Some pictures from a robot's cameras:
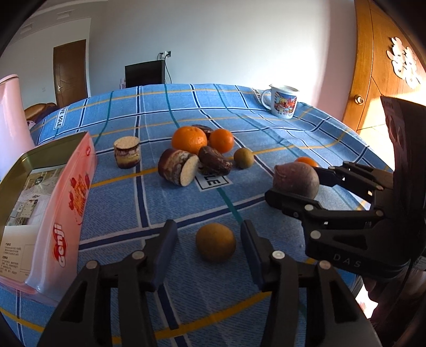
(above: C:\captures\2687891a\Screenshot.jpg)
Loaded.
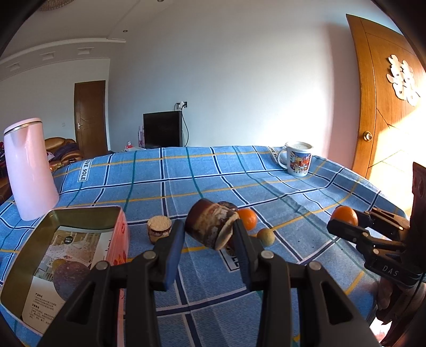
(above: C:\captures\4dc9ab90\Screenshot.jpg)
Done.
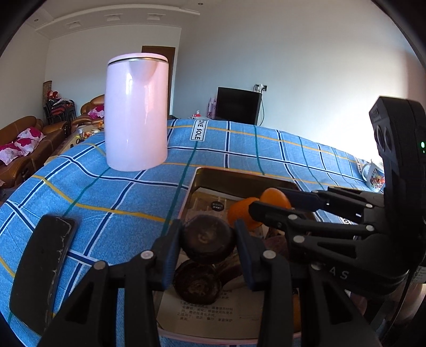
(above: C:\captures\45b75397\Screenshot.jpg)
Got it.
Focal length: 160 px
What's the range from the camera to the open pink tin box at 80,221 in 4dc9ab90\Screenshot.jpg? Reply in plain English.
The open pink tin box at 80,221 in 4dc9ab90\Screenshot.jpg appears at a camera distance of 7.7 inches.
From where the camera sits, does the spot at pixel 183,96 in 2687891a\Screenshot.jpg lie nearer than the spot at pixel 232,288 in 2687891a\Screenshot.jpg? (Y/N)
N
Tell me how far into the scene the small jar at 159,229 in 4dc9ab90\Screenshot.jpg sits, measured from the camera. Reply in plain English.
The distance from the camera to the small jar at 159,229 in 4dc9ab90\Screenshot.jpg is 7.7 inches.
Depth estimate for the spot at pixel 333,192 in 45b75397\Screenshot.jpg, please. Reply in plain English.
From where the picture was taken, the spot at pixel 333,192 in 45b75397\Screenshot.jpg is about 5.1 inches away.
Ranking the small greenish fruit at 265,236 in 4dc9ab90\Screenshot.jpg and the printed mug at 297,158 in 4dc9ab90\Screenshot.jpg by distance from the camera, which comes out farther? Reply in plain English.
Checking the small greenish fruit at 265,236 in 4dc9ab90\Screenshot.jpg against the printed mug at 297,158 in 4dc9ab90\Screenshot.jpg, the farther from the camera turns out to be the printed mug.
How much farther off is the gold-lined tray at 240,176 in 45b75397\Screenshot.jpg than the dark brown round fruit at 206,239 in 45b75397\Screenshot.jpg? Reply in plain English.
The gold-lined tray at 240,176 in 45b75397\Screenshot.jpg is more remote from the camera than the dark brown round fruit at 206,239 in 45b75397\Screenshot.jpg by 4.9 inches.
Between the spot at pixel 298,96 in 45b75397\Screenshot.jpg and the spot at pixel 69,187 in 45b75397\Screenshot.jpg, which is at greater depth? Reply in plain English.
In terms of distance to the camera, between the spot at pixel 298,96 in 45b75397\Screenshot.jpg and the spot at pixel 69,187 in 45b75397\Screenshot.jpg the larger belongs to the spot at pixel 298,96 in 45b75397\Screenshot.jpg.
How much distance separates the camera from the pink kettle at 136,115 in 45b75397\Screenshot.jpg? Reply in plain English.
In camera coordinates, the pink kettle at 136,115 in 45b75397\Screenshot.jpg has a depth of 9.4 inches.
